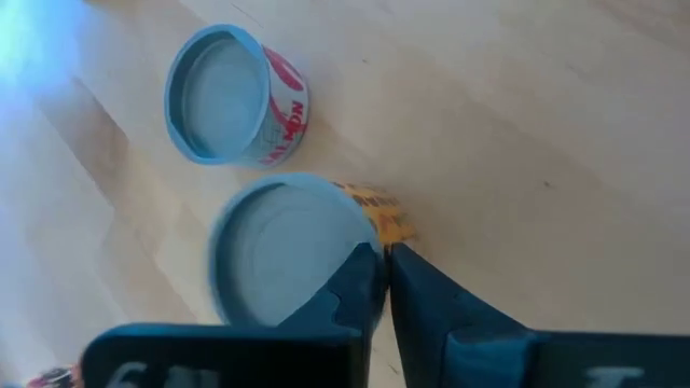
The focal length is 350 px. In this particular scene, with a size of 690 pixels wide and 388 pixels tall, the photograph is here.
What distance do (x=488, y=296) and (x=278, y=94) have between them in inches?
4.60

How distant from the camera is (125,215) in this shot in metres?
0.214

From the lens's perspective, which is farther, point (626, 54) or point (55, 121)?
point (55, 121)

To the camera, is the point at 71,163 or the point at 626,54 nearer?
the point at 626,54

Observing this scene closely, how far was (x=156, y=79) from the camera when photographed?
0.198 m

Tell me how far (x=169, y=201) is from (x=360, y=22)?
142 mm

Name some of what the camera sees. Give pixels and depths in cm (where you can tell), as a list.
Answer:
- yellow-orange label (382,212)
- red-labelled can (232,98): 14.9 cm

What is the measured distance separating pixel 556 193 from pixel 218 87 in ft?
0.466

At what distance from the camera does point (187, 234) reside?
0.195 m

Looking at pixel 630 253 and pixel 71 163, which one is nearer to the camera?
pixel 630 253

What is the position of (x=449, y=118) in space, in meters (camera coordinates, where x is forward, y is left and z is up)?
(0.139, -0.040, 0.032)

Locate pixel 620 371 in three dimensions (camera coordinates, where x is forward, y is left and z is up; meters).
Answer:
(0.036, -0.028, -0.018)

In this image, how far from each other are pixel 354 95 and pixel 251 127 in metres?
0.046

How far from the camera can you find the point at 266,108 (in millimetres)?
137

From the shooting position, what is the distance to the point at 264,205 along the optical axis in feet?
0.384

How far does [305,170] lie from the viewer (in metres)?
0.164

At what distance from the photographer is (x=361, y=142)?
0.503ft

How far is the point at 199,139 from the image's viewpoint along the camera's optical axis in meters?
0.155
